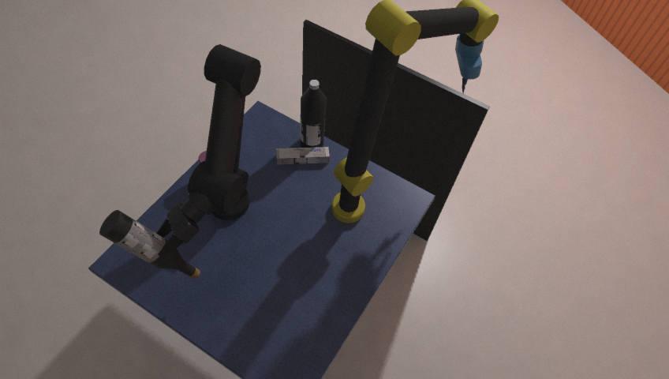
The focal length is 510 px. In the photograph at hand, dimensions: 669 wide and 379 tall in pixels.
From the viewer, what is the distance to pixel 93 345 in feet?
7.504

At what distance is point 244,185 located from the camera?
1.652 metres

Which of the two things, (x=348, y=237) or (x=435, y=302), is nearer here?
(x=348, y=237)

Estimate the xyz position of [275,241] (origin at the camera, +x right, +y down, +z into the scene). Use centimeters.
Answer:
(-19.3, 17.0, 167.6)

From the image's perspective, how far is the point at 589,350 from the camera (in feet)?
7.950

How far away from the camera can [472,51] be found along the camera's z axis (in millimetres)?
1458

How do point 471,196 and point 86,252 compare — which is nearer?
point 86,252

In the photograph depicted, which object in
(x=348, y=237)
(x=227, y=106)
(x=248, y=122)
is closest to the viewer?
(x=227, y=106)

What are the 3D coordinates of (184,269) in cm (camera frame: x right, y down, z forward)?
(-42.7, 22.8, 145.0)

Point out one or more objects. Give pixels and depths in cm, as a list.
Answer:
- box [302,155]: 182.7 cm
- bottle [312,116]: 172.3 cm

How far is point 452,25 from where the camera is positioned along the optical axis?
1273mm

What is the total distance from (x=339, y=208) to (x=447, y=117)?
60.1cm

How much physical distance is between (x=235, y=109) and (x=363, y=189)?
479 mm

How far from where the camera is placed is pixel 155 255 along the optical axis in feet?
4.475

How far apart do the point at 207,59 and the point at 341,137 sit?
3.884 feet

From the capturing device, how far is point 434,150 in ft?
7.075

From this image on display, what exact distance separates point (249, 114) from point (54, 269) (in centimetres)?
132.9

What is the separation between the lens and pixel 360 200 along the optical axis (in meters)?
1.742
